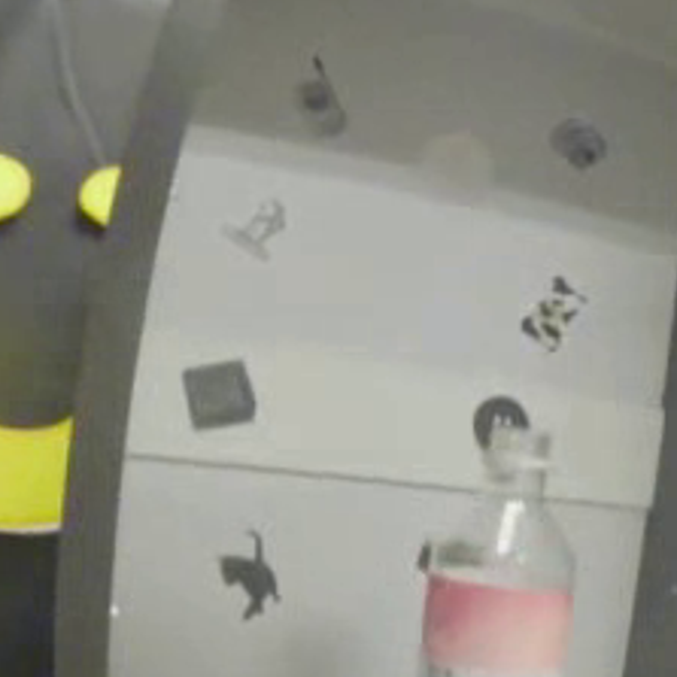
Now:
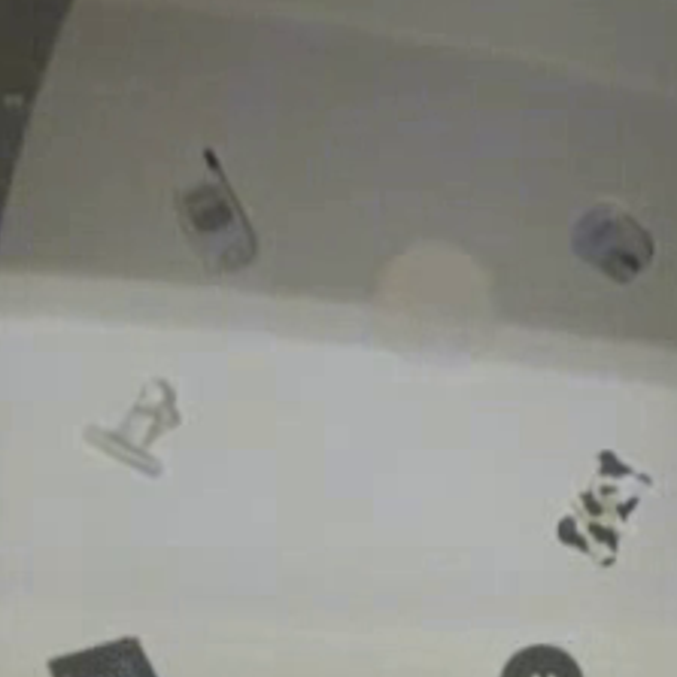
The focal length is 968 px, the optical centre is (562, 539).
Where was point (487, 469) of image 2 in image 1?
[480, 280]
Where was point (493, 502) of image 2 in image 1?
[481, 302]
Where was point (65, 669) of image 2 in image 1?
[192, 377]
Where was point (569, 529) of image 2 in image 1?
[529, 325]
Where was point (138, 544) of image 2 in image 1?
[248, 303]
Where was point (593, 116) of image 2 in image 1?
[578, 58]
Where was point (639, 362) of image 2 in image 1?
[589, 224]
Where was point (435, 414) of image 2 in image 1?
[450, 244]
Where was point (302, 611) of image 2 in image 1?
[351, 359]
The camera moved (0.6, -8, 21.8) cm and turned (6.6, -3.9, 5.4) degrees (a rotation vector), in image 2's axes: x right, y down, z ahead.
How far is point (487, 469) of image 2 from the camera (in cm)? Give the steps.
Match in image 1: (480, 280)
Lens distortion: too large to triangulate
Depth by eye ≈ 41.4 cm
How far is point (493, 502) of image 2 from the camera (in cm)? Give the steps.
Match in image 1: (481, 302)
Lens distortion: too large to triangulate
Depth by eye ≈ 41.4 cm
